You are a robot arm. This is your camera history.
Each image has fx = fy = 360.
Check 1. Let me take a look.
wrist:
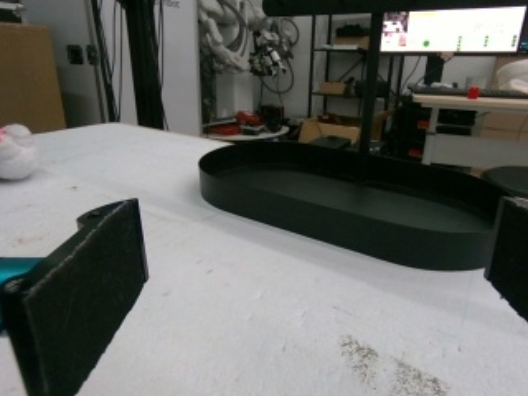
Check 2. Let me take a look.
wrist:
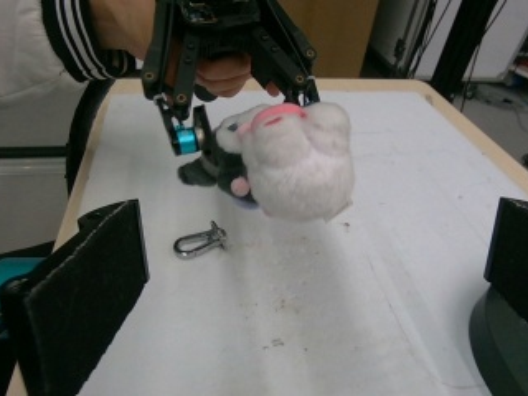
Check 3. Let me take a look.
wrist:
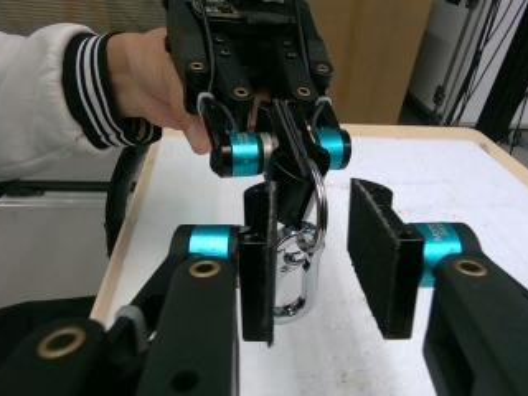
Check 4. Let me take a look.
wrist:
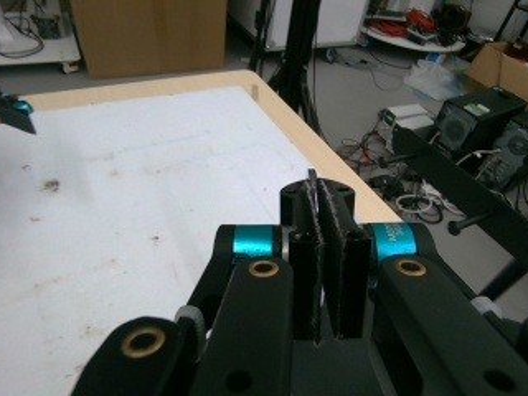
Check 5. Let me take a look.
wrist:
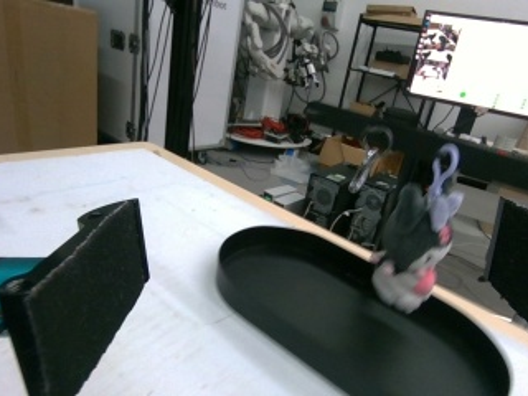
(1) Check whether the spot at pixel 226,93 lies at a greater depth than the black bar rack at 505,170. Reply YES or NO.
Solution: YES
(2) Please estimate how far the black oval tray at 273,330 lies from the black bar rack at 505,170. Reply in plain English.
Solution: From the black oval tray at 273,330 to the black bar rack at 505,170 it is 23.5 centimetres.
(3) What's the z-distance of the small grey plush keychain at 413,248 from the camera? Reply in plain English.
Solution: The z-distance from the camera to the small grey plush keychain at 413,248 is 30.5 centimetres.
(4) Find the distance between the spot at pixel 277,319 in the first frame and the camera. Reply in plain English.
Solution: The range from the camera to the spot at pixel 277,319 in the first frame is 19.5 centimetres.
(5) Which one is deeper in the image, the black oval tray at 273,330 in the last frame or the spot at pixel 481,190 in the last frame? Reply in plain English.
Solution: Between the spot at pixel 481,190 in the last frame and the black oval tray at 273,330 in the last frame, the one lying at greater depth is the spot at pixel 481,190 in the last frame.
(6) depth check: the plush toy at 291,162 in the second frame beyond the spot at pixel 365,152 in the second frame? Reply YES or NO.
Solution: NO
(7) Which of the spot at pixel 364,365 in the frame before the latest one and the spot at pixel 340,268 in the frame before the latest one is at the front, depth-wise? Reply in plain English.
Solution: Between the spot at pixel 340,268 in the frame before the latest one and the spot at pixel 364,365 in the frame before the latest one, the nearer to the camera turns out to be the spot at pixel 340,268 in the frame before the latest one.
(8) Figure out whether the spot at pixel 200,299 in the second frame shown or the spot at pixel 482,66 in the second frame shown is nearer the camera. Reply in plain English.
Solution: The nearer to the camera, of the spot at pixel 482,66 in the second frame shown and the spot at pixel 200,299 in the second frame shown, is the spot at pixel 200,299 in the second frame shown.
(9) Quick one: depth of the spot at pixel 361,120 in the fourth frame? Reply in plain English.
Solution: The camera sees the spot at pixel 361,120 in the fourth frame at a depth of 193.2 centimetres.
